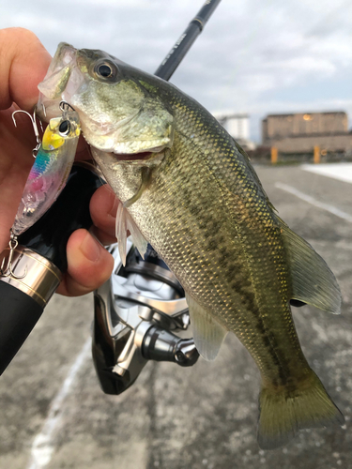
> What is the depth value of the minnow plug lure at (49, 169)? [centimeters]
16.3 centimeters
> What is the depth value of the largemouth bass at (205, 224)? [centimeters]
17.7 centimeters
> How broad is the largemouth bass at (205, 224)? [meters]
0.059 meters
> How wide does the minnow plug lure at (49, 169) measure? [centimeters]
1.3 centimeters
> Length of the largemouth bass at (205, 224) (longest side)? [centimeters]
17.8 centimeters
